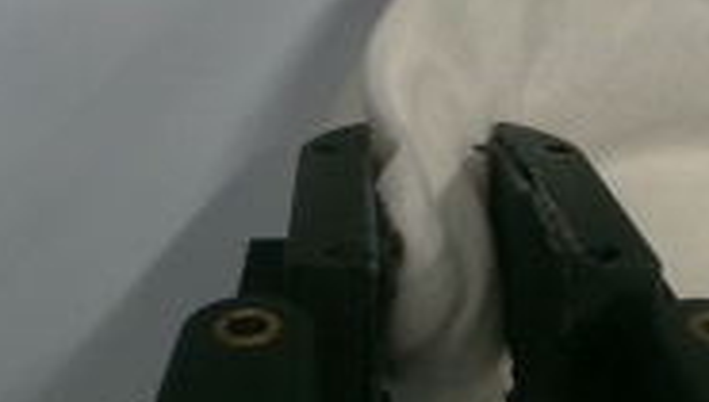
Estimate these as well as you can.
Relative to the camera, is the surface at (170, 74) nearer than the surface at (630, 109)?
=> No
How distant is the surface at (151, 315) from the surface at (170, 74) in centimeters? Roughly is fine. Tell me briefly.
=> Straight line: 4 cm.
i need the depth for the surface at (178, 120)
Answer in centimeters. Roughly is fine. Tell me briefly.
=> Estimated at 12 cm.
